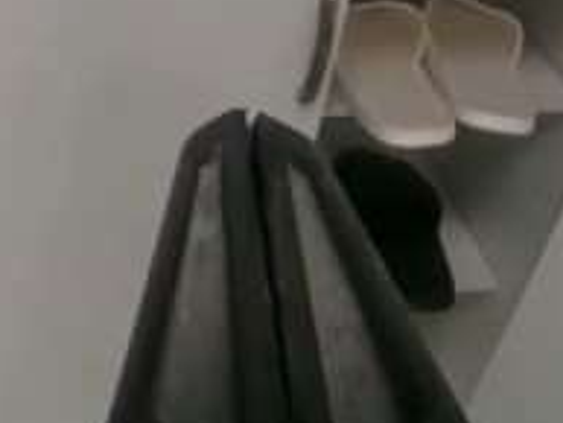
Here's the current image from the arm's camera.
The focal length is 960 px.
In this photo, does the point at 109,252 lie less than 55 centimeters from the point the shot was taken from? yes
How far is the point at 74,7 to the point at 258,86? Close to 7.9 centimeters.
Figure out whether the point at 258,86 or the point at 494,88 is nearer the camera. The point at 258,86 is nearer the lens.
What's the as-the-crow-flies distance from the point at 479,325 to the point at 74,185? My estimate is 29.3 centimeters.
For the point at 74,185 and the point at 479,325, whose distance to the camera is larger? The point at 479,325 is the farther one.
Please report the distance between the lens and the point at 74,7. I'd estimate 31.6 centimeters.
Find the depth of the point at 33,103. Estimated at 33.7 centimeters.
